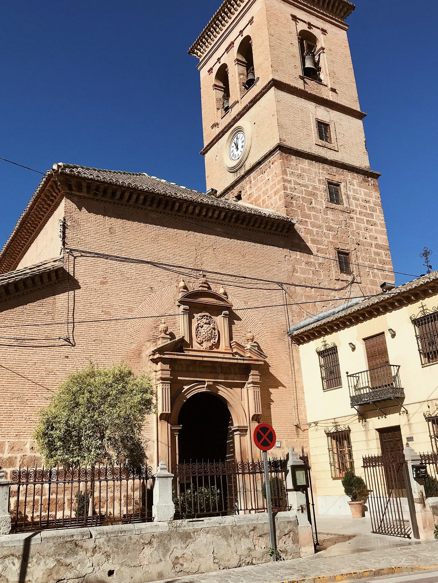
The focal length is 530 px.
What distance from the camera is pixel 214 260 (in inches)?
672

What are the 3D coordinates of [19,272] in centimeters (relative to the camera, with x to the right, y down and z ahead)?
(-500, -49, 1330)

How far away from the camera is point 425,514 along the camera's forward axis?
10.4 m

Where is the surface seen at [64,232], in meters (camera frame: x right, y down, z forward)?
(-4.22, -1.62, 14.45)

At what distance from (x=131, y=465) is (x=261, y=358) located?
5.50 meters

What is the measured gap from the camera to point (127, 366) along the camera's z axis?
14.1m

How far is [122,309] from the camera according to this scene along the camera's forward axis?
14703 mm

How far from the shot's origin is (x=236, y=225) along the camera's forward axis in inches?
705

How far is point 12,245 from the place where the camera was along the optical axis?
755 inches

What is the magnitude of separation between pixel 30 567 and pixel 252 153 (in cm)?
1793

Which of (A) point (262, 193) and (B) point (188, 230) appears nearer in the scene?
(B) point (188, 230)

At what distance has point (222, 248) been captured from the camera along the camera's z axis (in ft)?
57.1

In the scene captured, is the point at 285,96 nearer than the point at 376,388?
No

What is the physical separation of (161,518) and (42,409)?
17.2 feet

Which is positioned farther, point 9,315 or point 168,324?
point 168,324

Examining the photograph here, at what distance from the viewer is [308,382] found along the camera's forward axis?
56.3ft

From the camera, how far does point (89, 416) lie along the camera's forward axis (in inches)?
464

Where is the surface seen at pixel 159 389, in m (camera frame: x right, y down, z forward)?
(-1.60, 2.65, 14.30)

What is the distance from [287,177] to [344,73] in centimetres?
774

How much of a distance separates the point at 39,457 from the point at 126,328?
4.01 meters

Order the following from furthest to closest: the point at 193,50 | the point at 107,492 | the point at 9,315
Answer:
the point at 193,50 → the point at 9,315 → the point at 107,492

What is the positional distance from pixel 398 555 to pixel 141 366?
801cm

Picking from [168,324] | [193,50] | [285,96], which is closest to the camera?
[168,324]
